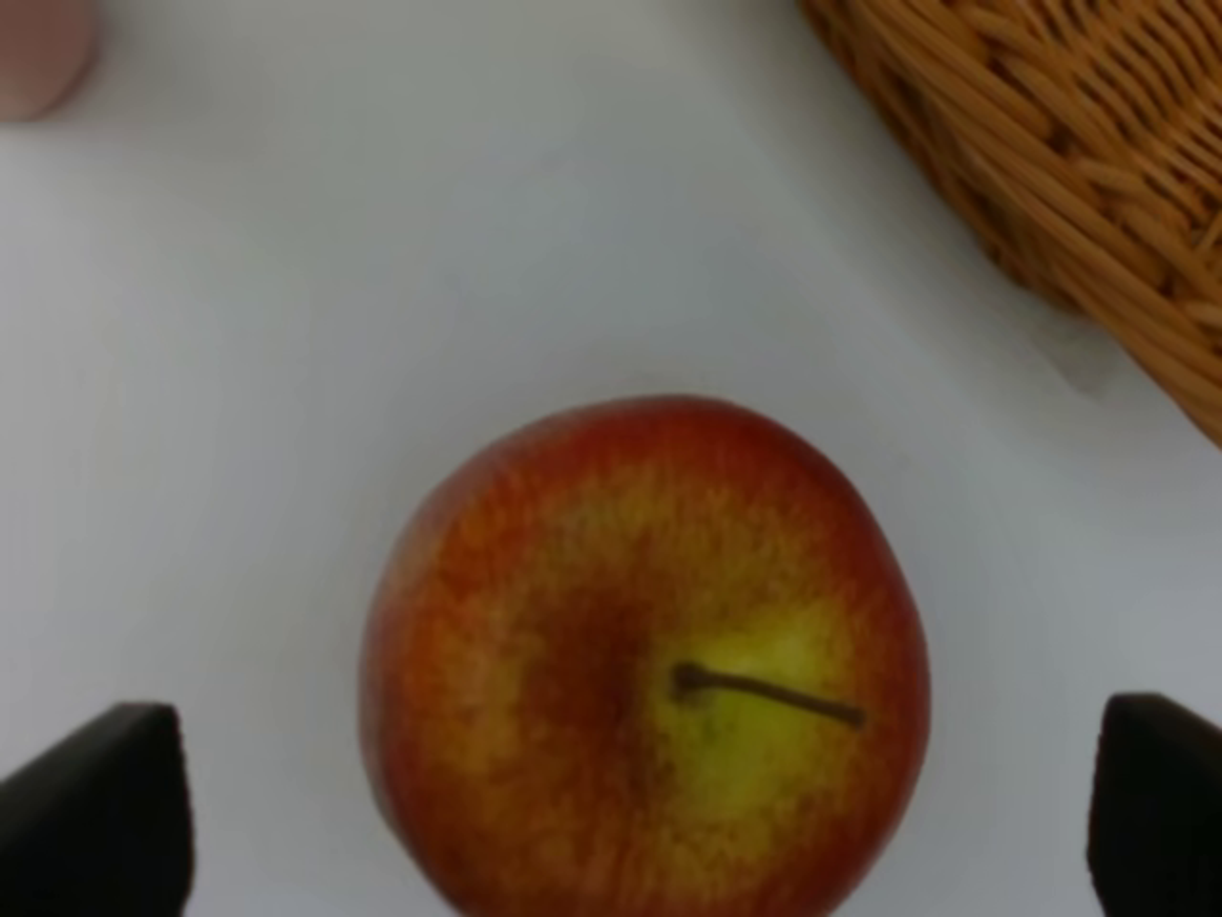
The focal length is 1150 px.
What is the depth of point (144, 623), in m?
0.187
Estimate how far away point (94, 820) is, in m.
0.099
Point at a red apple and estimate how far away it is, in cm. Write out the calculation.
Pixel: (638, 669)
Opposite edges: (361, 657), (927, 657)
Span in pixels = 927 - 361 = 566 px
Actual span ≈ 7.5 cm
Depth = focal length * actual span / span in pixels = 1150 * 7.5 / 566 = 15.2 cm
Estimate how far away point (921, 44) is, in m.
0.155
